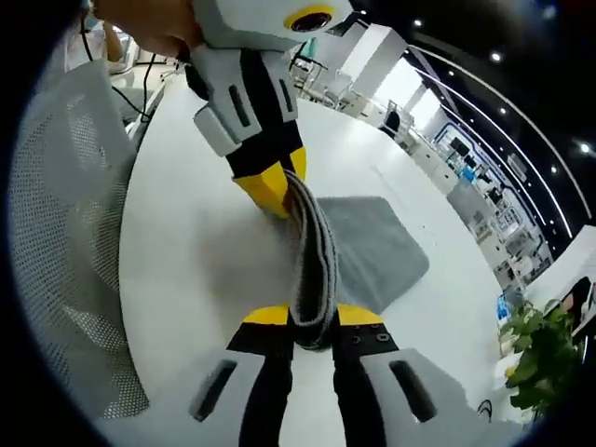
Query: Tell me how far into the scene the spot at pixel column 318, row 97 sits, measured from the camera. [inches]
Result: 105.9 inches
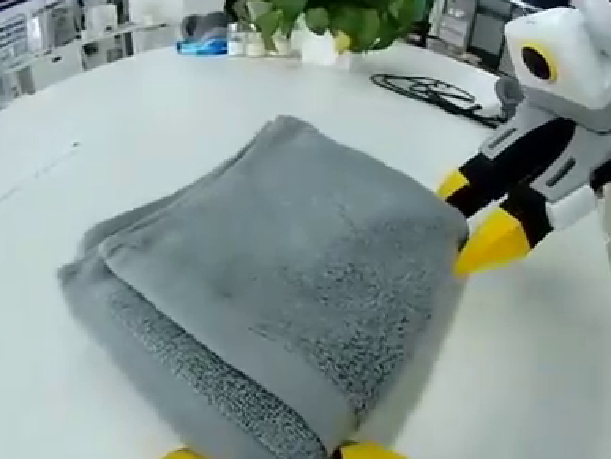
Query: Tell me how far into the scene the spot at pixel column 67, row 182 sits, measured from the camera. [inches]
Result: 10.4 inches
